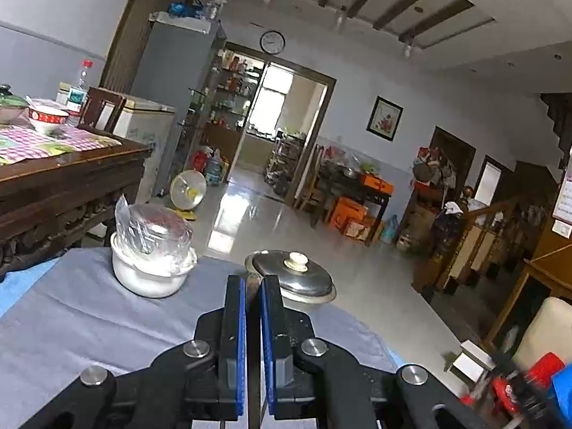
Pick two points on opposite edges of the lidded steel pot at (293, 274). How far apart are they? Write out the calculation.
Physical span ~ 19.8 cm
Opposite edges: (260, 250), (329, 302)
Span in pixels = sqrt((329 - 260)**2 + (302 - 250)**2) = 86 px
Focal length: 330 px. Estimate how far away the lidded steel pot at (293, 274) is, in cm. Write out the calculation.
Depth = focal length * physical span / span in pixels = 330 * 19.8 / 86 = 76.0 cm
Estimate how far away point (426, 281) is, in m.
3.082
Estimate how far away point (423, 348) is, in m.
1.919
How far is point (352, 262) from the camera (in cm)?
330.9
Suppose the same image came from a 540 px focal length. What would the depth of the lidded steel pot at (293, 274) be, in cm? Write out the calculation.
Depth = focal length * physical span / span in pixels = 540 * 19.8 / 86 = 124.3 cm
